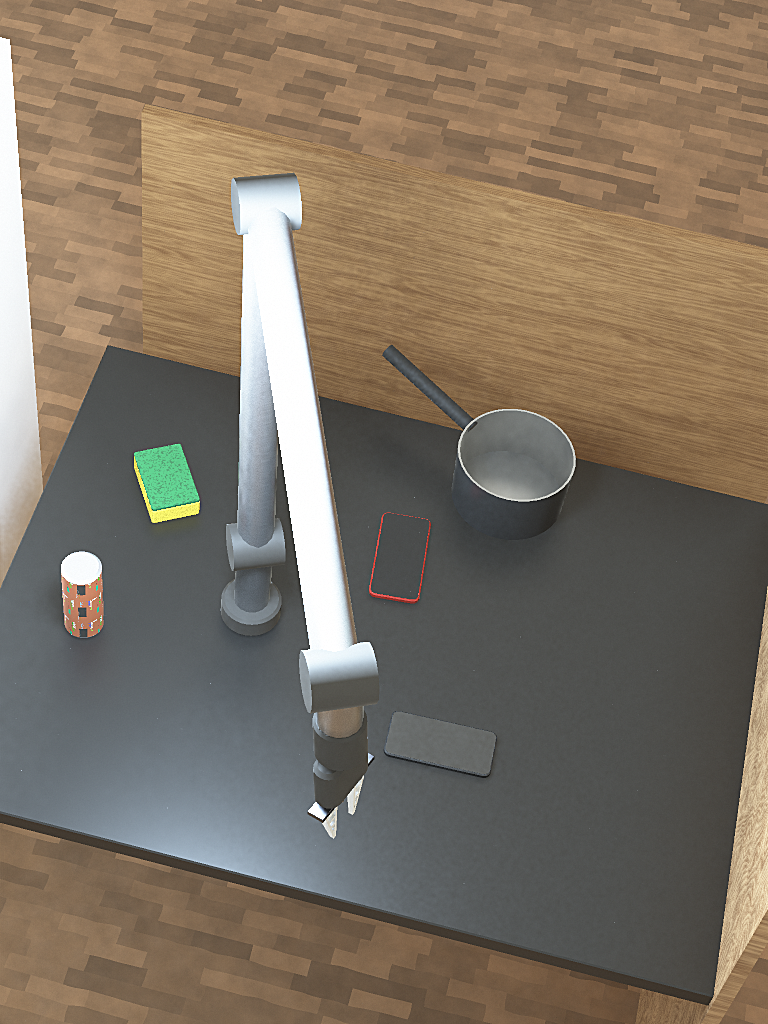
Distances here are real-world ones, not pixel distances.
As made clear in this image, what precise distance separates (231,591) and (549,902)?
601 mm

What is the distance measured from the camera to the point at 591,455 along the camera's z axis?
3.17 m

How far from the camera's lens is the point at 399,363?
9.135 feet

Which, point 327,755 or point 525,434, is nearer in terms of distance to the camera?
point 327,755

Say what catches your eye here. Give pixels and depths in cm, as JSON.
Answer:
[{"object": "sponge", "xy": [166, 483], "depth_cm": 271.5}, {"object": "can", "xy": [82, 594], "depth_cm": 249.9}]

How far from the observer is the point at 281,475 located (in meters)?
2.79

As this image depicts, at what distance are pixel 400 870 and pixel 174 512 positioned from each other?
0.62 meters

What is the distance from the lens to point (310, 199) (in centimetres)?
286.5

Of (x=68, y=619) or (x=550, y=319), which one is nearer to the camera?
(x=68, y=619)

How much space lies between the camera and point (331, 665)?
6.151 ft

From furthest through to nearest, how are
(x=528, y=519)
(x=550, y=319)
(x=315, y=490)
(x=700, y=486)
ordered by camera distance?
(x=700, y=486) > (x=550, y=319) > (x=528, y=519) > (x=315, y=490)

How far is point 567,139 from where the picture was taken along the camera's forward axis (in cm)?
427.8

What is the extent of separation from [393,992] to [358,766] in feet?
3.66

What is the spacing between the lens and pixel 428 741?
2.53 metres

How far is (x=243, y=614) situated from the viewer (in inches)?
102.03

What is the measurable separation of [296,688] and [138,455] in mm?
430

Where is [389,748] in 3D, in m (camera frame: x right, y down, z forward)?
(0.007, 0.311, 2.518)

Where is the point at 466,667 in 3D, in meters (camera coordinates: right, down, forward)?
(0.113, 0.213, 2.616)
